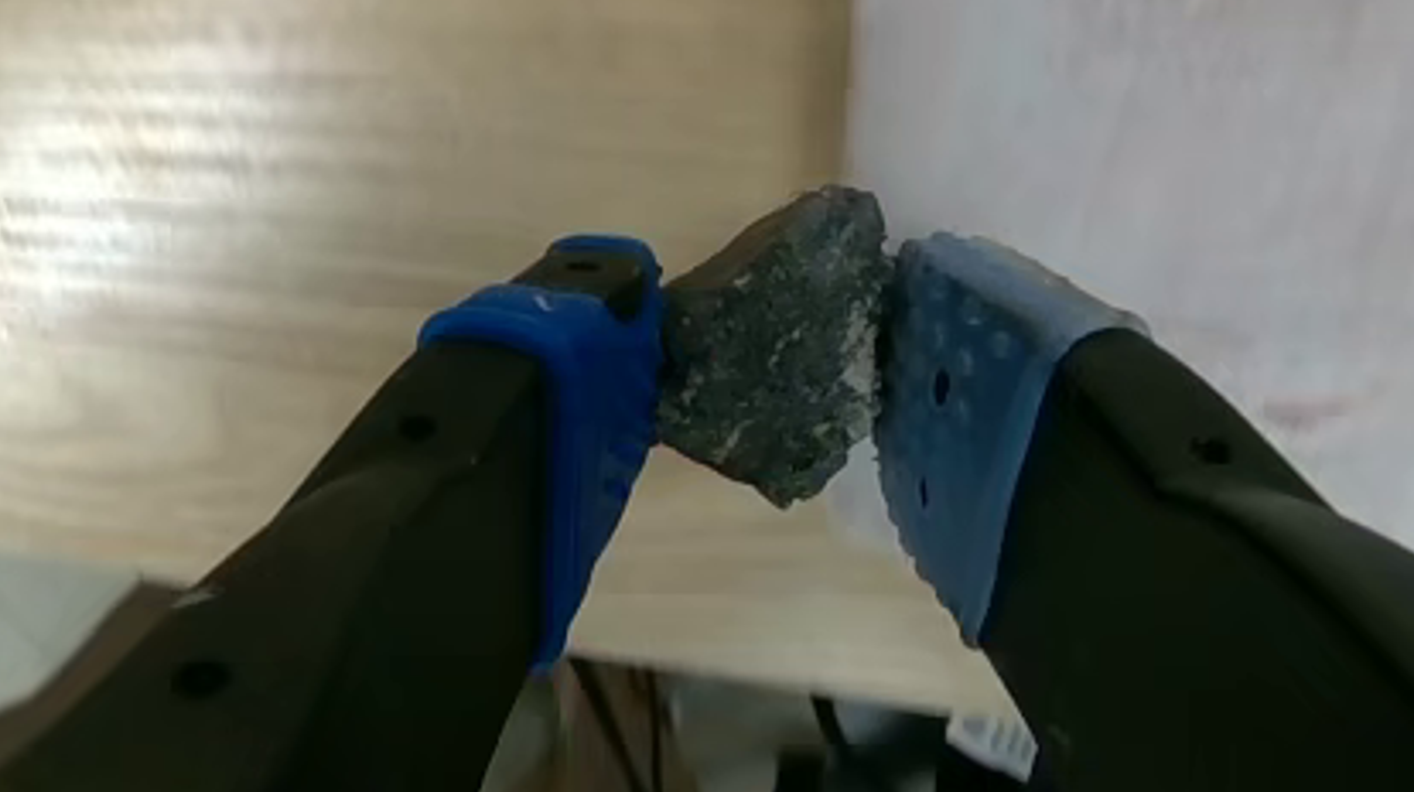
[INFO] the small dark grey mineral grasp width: 2.2 centimetres
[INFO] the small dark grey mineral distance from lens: 14.1 centimetres
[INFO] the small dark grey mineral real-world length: 3.2 centimetres
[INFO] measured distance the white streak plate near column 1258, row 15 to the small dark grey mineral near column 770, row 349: 5.7 centimetres
